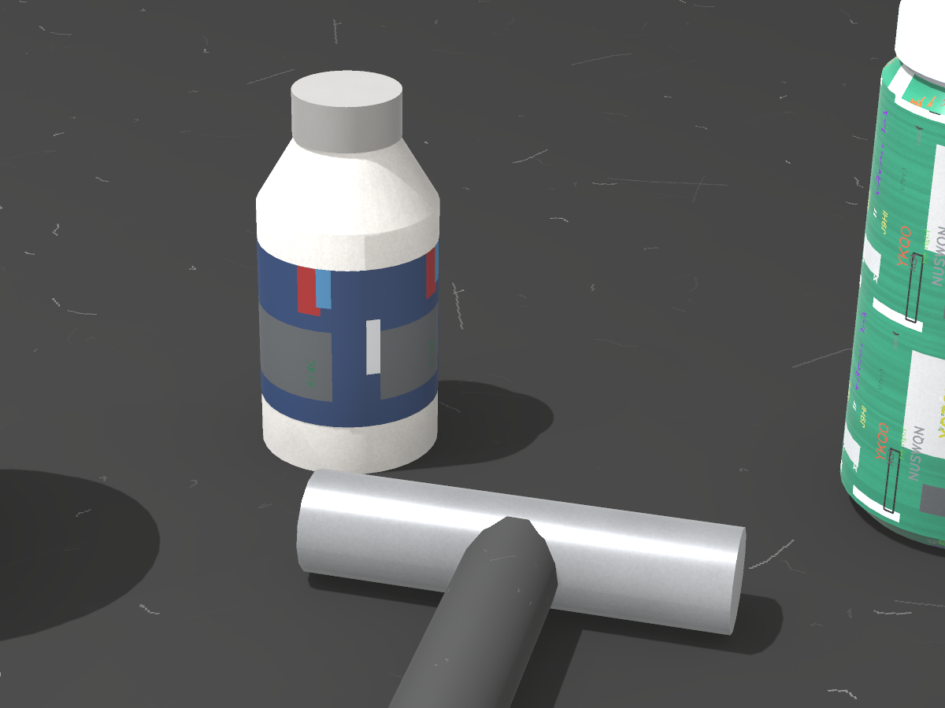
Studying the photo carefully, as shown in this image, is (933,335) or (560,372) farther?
(560,372)

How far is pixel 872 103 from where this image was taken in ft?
2.93

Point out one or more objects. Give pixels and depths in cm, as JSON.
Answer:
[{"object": "hammer", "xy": [512, 572], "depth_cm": 51.3}]

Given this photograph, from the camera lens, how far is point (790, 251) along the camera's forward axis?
751mm

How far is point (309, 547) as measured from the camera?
0.54 metres

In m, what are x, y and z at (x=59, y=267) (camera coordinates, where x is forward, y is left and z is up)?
(0.729, 0.140, 0.029)

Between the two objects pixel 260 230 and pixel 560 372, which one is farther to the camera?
pixel 560 372

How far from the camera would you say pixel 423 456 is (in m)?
0.61

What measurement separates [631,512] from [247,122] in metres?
0.37

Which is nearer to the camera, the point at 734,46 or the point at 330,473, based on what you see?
the point at 330,473

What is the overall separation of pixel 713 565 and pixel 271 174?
167 millimetres

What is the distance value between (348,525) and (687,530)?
8.5cm

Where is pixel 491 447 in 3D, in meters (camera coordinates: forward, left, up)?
(0.620, -0.006, -0.027)

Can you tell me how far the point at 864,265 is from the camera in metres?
0.56

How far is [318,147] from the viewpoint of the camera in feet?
1.88

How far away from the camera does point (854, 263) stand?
742 millimetres

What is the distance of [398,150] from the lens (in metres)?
0.58

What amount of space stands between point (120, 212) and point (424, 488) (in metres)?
0.27
